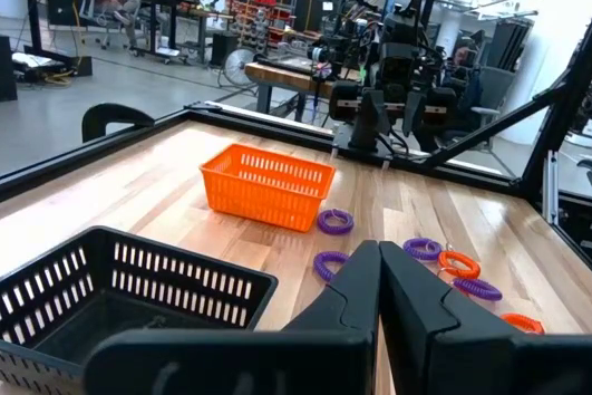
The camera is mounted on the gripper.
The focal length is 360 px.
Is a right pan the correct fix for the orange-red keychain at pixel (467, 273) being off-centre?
yes

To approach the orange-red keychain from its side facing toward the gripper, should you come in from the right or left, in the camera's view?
left

